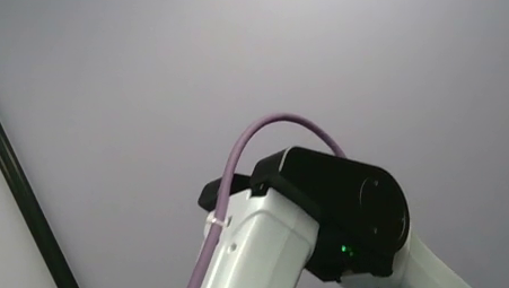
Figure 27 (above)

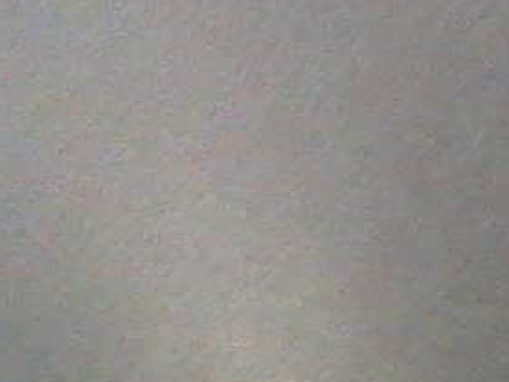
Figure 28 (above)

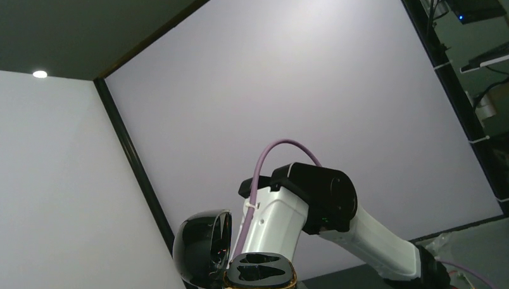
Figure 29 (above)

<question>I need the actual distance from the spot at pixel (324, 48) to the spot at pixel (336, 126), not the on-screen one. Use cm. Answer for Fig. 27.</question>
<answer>12.7 centimetres</answer>
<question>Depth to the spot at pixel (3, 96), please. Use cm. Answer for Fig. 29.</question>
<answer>73.6 centimetres</answer>
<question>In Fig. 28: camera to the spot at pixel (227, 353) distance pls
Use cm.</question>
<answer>13.7 centimetres</answer>
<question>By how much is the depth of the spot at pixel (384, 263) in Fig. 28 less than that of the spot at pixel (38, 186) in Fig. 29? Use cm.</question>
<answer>59.5 centimetres</answer>
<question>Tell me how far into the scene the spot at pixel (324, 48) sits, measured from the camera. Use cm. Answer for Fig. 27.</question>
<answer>80.4 centimetres</answer>
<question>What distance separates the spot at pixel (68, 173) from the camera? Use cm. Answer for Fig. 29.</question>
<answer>80.6 centimetres</answer>
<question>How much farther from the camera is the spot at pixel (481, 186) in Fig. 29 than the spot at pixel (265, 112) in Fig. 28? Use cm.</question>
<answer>54.7 centimetres</answer>
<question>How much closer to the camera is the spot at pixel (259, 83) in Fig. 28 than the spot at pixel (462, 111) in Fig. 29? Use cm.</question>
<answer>52.3 centimetres</answer>
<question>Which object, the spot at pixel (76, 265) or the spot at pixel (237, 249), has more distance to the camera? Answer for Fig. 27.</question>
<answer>the spot at pixel (76, 265)</answer>
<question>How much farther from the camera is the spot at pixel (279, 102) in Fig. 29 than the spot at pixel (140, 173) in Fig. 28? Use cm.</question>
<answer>68.8 centimetres</answer>
